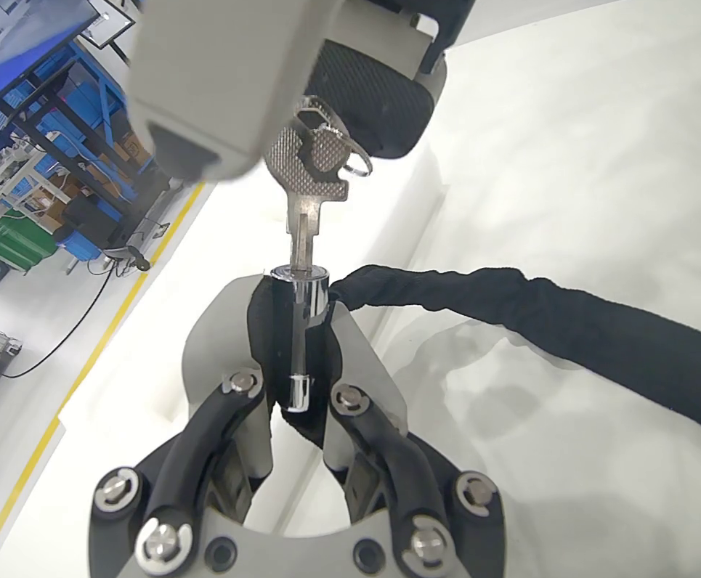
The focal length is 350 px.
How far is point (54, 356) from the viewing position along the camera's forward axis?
182.1 centimetres

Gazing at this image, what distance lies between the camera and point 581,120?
283 millimetres

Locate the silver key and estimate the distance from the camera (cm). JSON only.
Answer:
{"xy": [307, 189], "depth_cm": 9.8}

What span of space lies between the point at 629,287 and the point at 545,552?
136 millimetres

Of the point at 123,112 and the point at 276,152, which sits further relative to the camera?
the point at 123,112

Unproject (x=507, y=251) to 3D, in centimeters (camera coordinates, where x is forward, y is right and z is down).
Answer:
(23.8, 9.9, -2.4)

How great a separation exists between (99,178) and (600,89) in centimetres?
275.7

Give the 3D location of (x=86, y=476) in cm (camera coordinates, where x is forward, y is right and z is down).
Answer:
(25.1, -22.3, 16.0)

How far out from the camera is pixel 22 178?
182.7 centimetres

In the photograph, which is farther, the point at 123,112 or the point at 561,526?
the point at 123,112

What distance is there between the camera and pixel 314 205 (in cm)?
10.2

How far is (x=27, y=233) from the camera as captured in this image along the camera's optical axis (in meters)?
3.143

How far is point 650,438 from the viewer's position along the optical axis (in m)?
0.151

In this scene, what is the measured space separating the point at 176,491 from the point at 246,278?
2.72 inches

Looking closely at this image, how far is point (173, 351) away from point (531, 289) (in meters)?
0.246

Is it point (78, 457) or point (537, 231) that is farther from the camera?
point (78, 457)

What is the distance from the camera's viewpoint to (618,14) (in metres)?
0.346

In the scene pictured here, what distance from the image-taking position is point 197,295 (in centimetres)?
28.5
